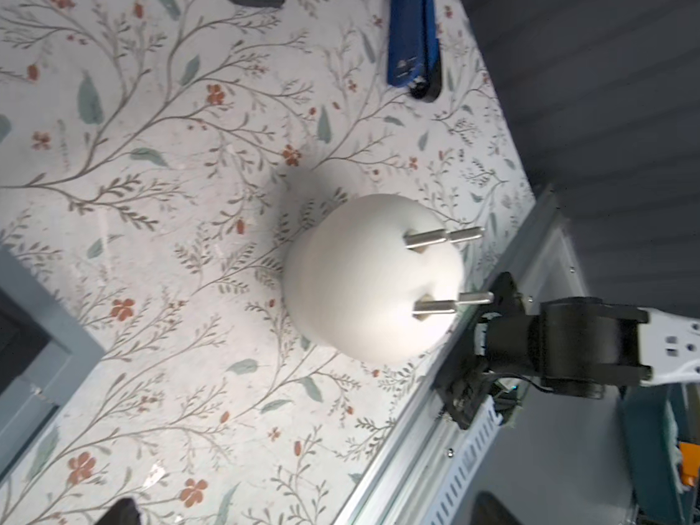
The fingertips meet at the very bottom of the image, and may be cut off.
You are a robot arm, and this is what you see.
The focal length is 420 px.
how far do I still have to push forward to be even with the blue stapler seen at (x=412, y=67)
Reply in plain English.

Approx. 0.405 m.

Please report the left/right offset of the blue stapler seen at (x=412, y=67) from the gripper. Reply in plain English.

For the blue stapler seen at (x=412, y=67): 0.115 m right.

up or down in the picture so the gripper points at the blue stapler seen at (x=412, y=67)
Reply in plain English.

The answer is up.

